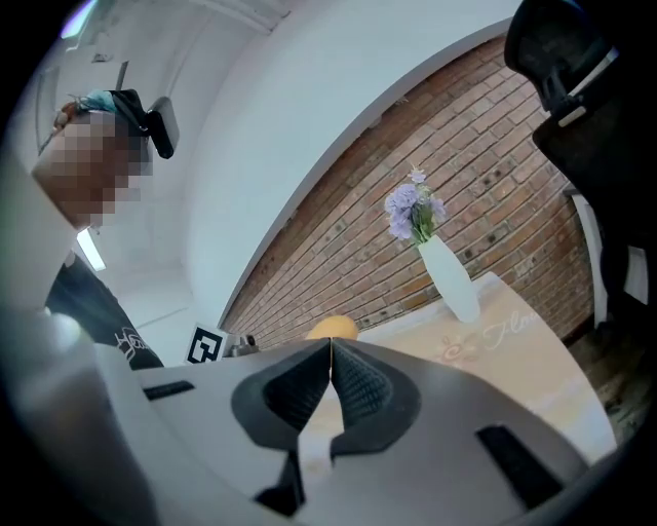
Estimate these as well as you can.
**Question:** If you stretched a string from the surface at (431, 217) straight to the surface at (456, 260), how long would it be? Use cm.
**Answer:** 10.3 cm.

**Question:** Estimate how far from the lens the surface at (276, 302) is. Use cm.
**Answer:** 117.4 cm.

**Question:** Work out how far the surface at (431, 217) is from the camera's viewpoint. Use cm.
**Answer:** 27.5 cm.

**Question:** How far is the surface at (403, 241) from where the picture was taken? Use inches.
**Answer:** 23.7 in.

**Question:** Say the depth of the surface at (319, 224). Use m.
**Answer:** 0.795 m.

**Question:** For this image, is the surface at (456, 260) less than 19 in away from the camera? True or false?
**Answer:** True.

